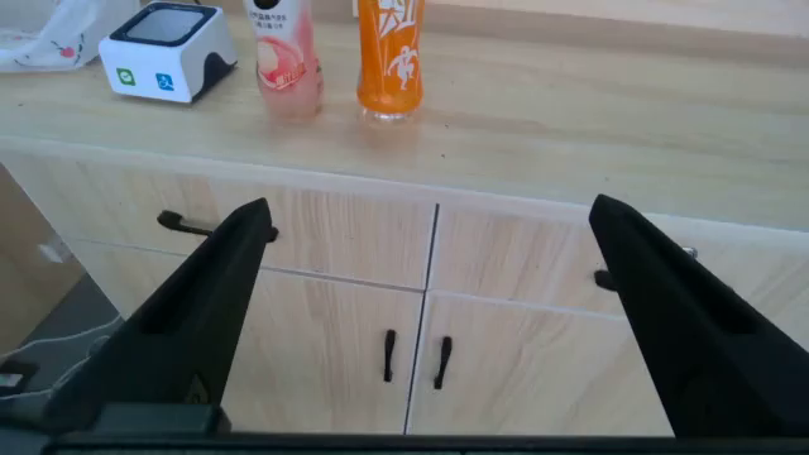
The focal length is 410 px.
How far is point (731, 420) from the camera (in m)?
0.069
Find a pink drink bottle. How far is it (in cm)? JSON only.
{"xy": [285, 57], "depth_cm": 38.4}
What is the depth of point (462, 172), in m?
0.382
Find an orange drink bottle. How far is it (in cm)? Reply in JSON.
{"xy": [388, 57], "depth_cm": 37.9}
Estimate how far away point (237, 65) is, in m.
0.520
